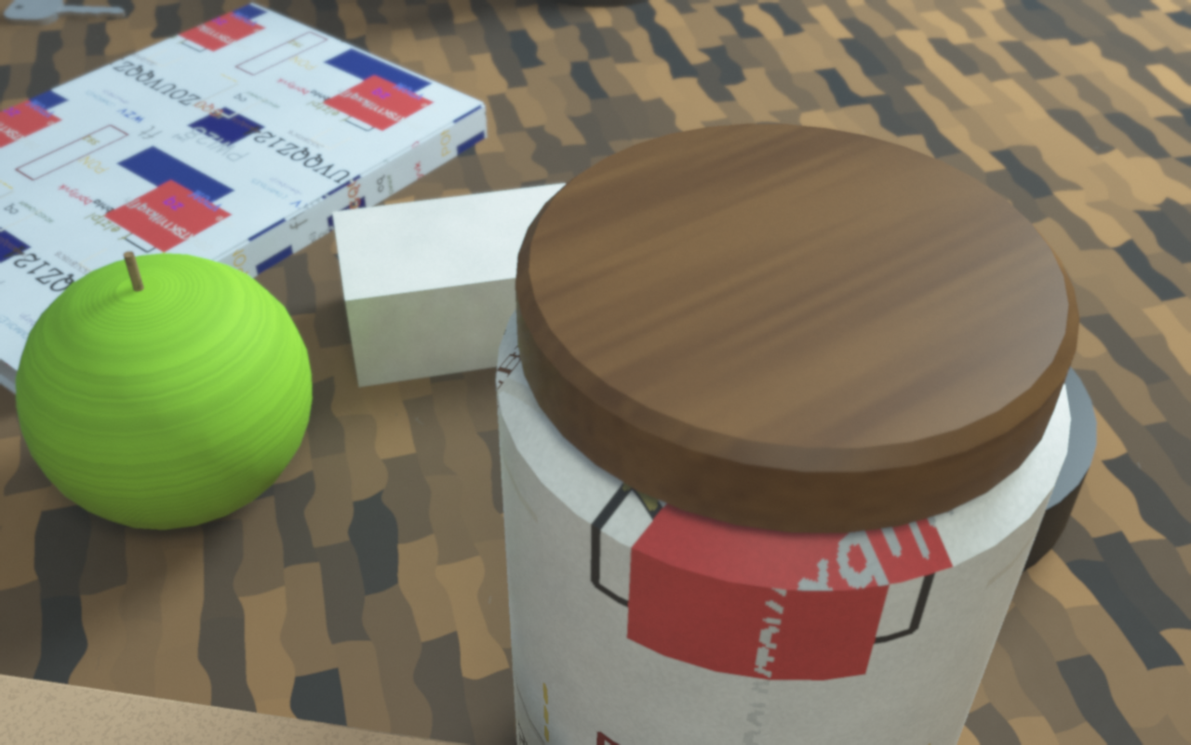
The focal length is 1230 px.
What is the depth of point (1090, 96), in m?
0.498
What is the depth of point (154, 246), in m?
0.391
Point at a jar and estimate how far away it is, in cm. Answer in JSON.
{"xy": [773, 440], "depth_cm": 14.6}
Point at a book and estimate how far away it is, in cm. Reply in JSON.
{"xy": [208, 155], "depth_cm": 43.1}
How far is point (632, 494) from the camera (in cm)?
16.1
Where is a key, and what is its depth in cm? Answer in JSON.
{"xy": [52, 12], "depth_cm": 53.7}
